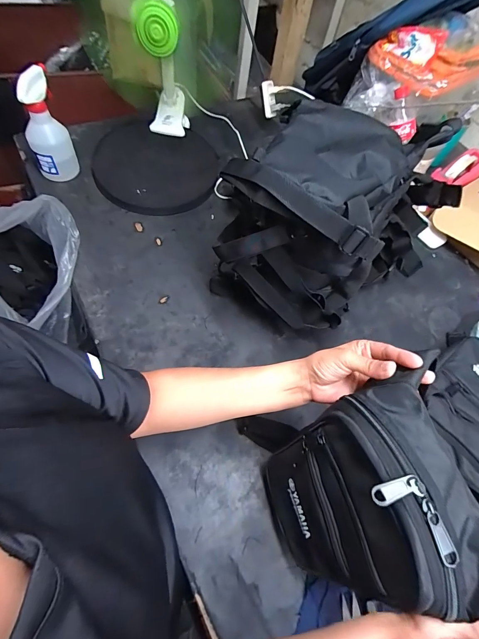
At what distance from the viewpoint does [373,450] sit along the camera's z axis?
270 millimetres

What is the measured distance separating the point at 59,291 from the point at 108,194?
0.251 m

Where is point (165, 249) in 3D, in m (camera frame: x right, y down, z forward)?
(-0.154, -0.145, 0.653)

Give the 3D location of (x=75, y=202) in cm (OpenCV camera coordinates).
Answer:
(-34.5, -24.7, 66.1)

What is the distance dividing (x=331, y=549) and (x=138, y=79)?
1439mm

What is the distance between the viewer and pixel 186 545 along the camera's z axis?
0.419 m

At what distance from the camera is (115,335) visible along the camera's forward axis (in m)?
0.544

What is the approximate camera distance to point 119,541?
0.249 meters

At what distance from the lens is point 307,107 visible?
18.64 inches

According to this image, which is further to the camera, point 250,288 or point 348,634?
point 250,288

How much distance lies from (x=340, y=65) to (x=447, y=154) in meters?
0.382

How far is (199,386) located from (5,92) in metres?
1.404

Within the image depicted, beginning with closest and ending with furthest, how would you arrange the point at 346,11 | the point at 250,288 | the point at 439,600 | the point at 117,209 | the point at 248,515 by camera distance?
the point at 439,600
the point at 248,515
the point at 250,288
the point at 117,209
the point at 346,11

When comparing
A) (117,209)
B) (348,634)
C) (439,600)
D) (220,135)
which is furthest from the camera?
(220,135)

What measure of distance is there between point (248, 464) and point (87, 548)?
0.951 ft

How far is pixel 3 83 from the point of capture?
1108 millimetres

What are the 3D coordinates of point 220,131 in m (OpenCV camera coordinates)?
(-0.054, -0.541, 0.901)

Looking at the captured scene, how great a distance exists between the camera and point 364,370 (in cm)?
32.6

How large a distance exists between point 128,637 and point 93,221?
2.168ft

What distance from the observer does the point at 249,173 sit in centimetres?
37.9

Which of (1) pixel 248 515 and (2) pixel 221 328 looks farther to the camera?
(2) pixel 221 328

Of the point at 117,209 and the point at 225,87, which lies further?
the point at 225,87

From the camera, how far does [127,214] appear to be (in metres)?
0.680
